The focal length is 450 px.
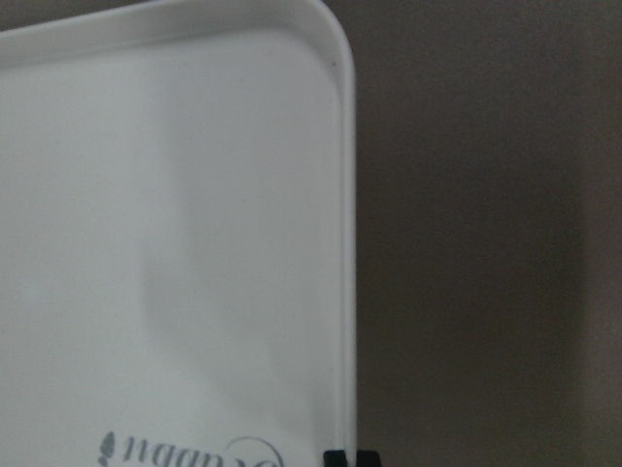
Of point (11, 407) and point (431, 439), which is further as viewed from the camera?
point (11, 407)

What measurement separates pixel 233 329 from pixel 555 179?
0.499ft

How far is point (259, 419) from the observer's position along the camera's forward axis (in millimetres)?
198

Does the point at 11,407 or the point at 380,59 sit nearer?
the point at 380,59

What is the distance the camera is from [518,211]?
0.191 metres

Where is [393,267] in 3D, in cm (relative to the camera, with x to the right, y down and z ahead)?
(3.7, 1.6, 20.7)

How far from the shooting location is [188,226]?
211 millimetres

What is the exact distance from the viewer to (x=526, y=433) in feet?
0.648

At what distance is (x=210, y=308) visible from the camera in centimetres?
20.7

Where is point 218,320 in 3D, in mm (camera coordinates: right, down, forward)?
(-43, 41, 206)

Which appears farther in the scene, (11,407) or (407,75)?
(11,407)

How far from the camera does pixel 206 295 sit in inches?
8.20

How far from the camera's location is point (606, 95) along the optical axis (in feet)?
0.585

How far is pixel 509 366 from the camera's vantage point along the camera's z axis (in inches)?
7.77

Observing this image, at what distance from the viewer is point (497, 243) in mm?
194

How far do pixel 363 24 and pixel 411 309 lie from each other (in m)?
0.130

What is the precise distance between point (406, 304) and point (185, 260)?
0.105 meters

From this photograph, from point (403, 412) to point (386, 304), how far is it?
0.170ft

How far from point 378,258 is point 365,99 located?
0.237ft

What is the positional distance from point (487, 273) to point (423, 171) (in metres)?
0.053

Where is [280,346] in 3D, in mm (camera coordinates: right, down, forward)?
(-14, 50, 195)
